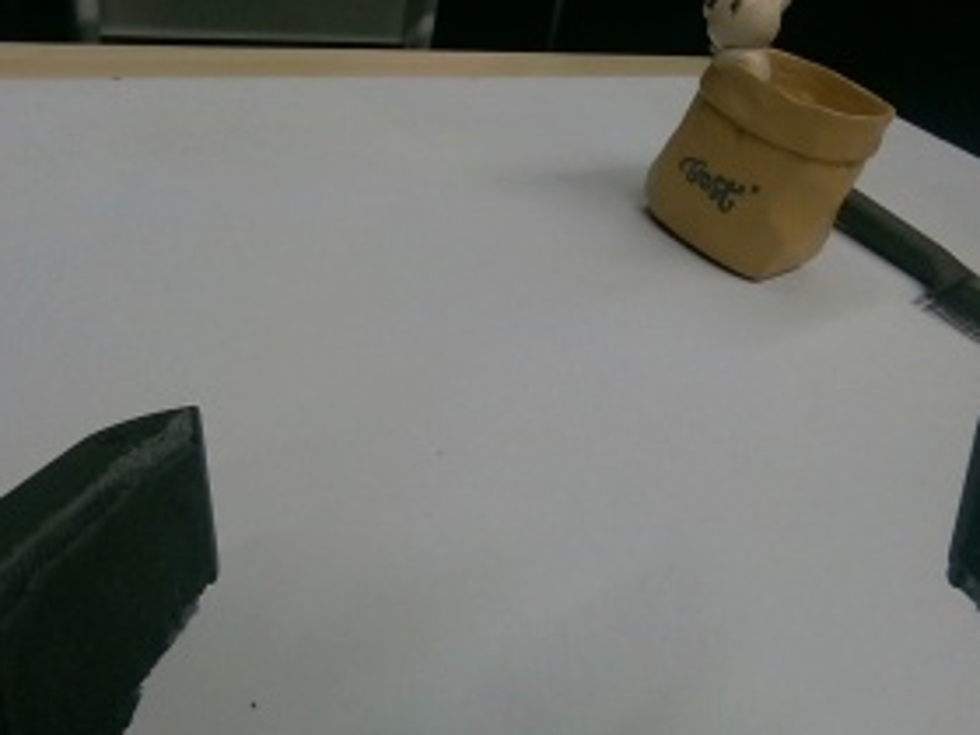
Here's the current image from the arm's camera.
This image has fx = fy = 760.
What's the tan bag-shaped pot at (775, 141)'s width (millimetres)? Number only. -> 73
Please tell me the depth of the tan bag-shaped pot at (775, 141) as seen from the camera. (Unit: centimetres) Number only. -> 29.7
